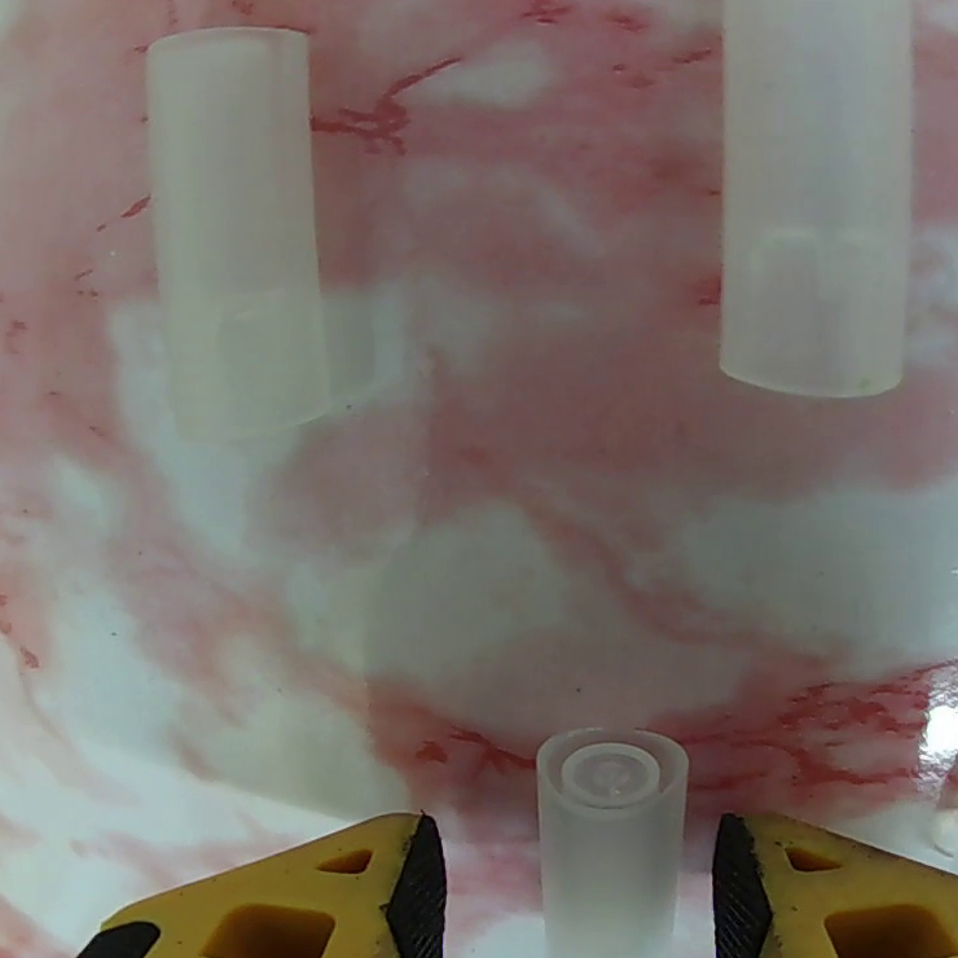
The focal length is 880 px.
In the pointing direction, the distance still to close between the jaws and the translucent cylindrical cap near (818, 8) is 6 mm.
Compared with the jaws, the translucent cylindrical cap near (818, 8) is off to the right.
